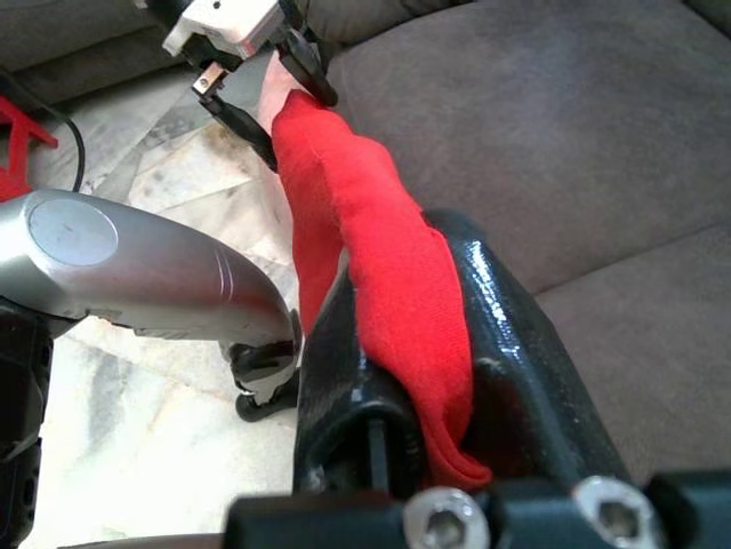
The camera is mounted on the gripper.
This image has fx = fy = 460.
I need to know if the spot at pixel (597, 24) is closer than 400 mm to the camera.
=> No.
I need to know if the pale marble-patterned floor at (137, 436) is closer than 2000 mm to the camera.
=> Yes.
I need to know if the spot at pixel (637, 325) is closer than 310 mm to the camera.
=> No.
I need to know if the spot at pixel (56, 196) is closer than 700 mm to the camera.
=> Yes.
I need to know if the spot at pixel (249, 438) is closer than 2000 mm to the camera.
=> Yes.
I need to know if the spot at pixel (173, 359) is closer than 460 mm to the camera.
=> No.
